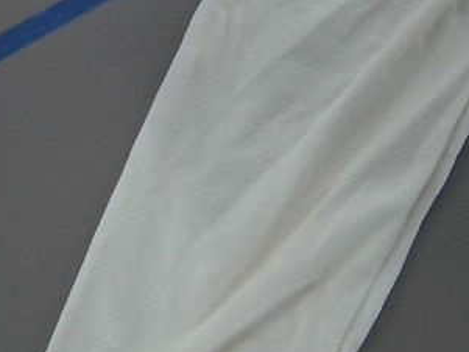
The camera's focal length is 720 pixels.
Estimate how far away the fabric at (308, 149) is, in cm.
26.5
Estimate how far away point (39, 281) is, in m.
0.264
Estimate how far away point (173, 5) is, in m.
0.284
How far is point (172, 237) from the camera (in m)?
0.262
